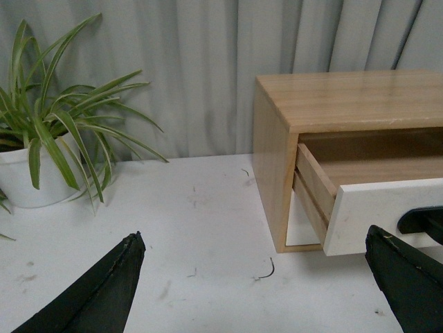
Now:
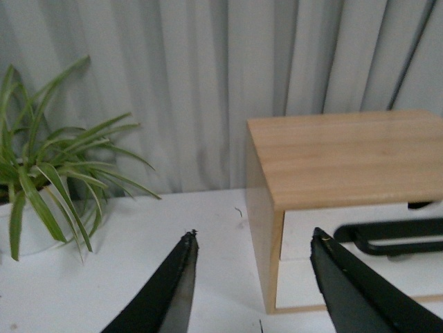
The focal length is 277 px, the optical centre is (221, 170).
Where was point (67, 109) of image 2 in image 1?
[79, 67]
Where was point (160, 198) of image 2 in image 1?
[168, 161]
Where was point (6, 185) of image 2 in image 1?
[19, 136]
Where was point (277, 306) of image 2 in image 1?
[288, 244]
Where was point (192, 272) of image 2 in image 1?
on the gripper
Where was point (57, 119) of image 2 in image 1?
[68, 77]
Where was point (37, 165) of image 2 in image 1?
[52, 112]
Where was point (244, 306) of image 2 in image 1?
[255, 247]
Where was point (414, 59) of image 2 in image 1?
[417, 18]
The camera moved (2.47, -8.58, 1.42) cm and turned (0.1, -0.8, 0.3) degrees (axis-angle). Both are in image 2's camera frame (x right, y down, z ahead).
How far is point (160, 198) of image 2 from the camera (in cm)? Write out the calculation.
Match in image 1: (168, 161)
Lens distortion: small
Corrected for the turn = (168, 161) rotated by (-0.1, 0.8, -0.3) degrees = (172, 162)
Disparity in y = 162 - 198 = -36 px
Pixels from centre = 162 - 170 = -8 px
Depth = (focal length * move down - pixels from centre * move ahead) / disparity = (277 * (-8.58) - (-8) * 1.42) / (-36) = (-2376.66 - (-11.36)) / (-36) = -2365.3 / (-36) = 65.7 cm
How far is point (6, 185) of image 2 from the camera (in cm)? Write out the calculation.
Match in image 1: (19, 136)
Lens distortion: small
Corrected for the turn = (19, 136) rotated by (-0.1, 0.8, -0.3) degrees = (25, 138)
Disparity in y = 138 - 185 = -47 px
Pixels from centre = 138 - 170 = -32 px
Depth = (focal length * move down - pixels from centre * move ahead) / disparity = (277 * (-8.58) - (-32) * 1.42) / (-47) = (-2376.66 - (-45.44)) / (-47) = -2331.22 / (-47) = 49.6 cm
